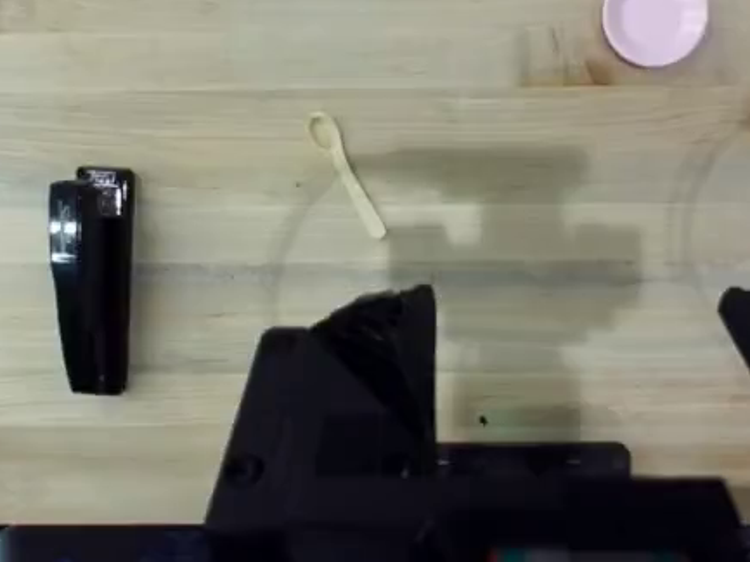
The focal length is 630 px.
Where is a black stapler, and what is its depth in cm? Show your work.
Pixel: (92, 198)
Edge pixels: (91, 167), (91, 392)
Size in pixels = 392 − 167 = 225 px
Actual size ≈ 17.6 cm
Depth = focal length × actual size / size in pixels = 630 × 17.6 / 225 = 49.3 cm
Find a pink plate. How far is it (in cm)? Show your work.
Pixel: (655, 4)
Edge pixels: (603, 13), (707, 13)
Size in pixels = 707 − 603 = 104 px
Actual size ≈ 7.8 cm
Depth = focal length × actual size / size in pixels = 630 × 7.8 / 104 = 47.2 cm
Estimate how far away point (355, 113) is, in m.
0.499
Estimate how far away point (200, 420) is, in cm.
52.6
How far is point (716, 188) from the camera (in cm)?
49.8
